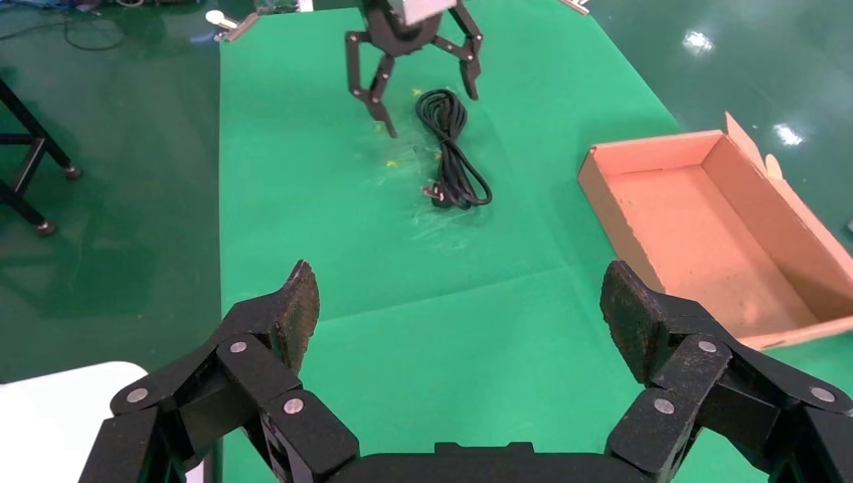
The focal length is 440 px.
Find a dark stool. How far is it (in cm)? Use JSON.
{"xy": [36, 140], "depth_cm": 132.0}
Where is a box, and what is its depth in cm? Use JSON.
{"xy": [718, 235], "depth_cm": 47.8}
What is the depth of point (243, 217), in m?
0.452
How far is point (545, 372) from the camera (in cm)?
38.3
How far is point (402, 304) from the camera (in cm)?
40.8
